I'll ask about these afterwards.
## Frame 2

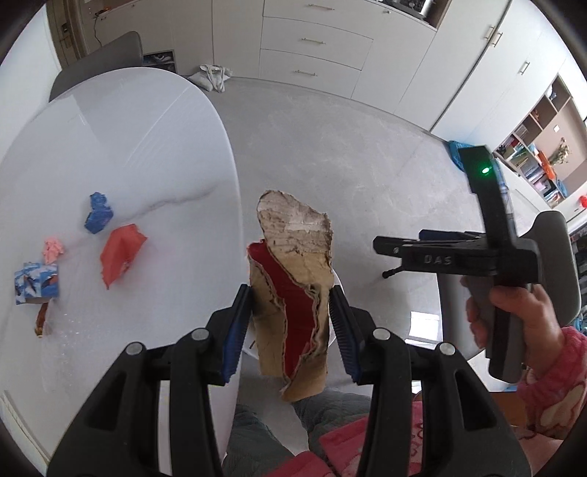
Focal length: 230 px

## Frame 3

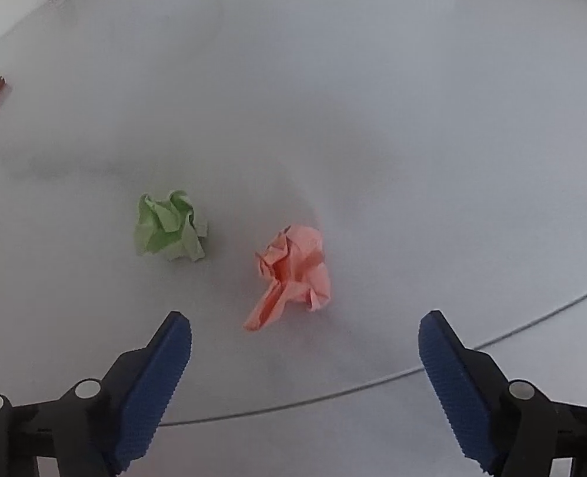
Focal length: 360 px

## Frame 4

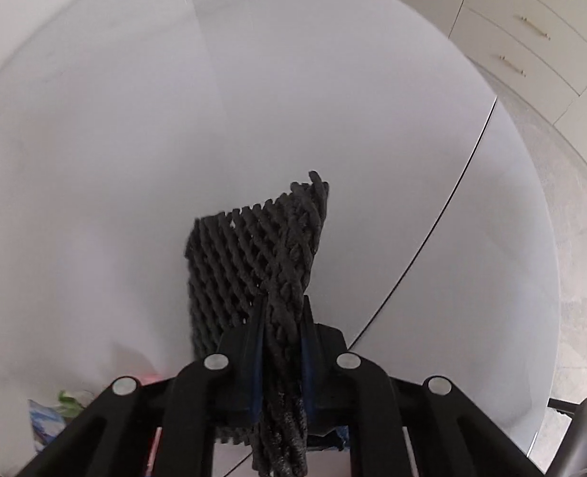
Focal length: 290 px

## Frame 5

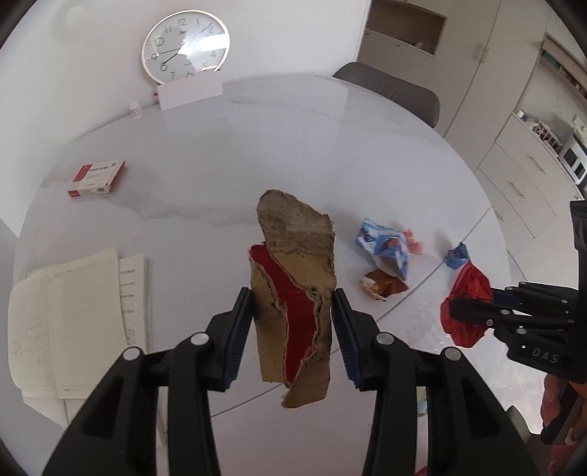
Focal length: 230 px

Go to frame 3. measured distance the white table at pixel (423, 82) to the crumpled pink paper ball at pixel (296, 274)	158 mm
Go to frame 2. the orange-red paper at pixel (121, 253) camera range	180 mm
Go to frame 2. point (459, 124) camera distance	1337 mm
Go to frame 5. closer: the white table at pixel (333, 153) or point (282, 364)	point (282, 364)
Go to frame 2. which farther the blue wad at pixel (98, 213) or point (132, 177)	point (132, 177)
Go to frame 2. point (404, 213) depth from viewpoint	1197 mm
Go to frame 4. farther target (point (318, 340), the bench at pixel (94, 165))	the bench at pixel (94, 165)
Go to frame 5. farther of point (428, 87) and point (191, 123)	point (428, 87)
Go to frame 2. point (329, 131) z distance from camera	1368 mm
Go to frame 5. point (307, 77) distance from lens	701 mm
